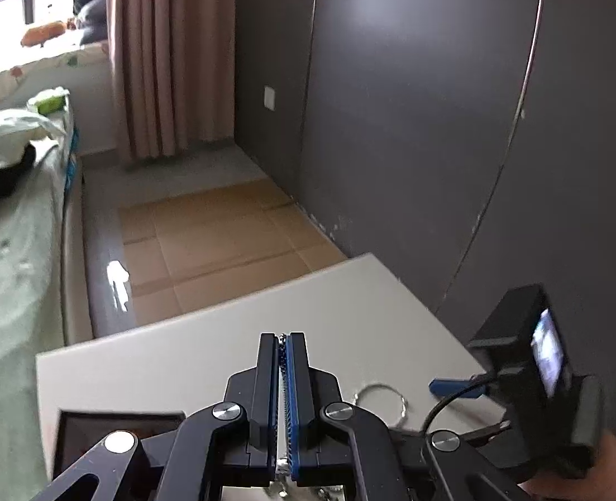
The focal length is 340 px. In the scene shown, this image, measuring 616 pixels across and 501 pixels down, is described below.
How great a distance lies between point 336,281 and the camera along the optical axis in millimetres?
415

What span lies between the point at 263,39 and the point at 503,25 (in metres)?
1.020

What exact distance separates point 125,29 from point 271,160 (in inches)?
34.66

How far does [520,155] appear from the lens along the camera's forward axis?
21.16 inches

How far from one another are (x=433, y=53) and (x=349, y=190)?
1.653 ft

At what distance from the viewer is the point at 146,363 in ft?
0.972

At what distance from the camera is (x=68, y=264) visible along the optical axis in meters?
0.623

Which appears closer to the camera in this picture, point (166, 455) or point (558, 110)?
point (166, 455)

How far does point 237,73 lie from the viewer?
4.922ft

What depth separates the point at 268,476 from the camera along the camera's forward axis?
0.068 meters

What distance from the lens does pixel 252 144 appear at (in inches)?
61.98

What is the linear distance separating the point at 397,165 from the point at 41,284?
80.1cm

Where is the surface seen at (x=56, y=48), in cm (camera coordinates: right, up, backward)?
(-118.1, 98.9, -110.7)

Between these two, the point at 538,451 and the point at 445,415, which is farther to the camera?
the point at 445,415

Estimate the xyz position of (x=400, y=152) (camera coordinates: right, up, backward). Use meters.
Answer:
(0.233, 0.243, -0.815)

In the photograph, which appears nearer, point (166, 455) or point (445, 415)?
point (166, 455)

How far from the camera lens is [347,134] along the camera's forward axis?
0.972m
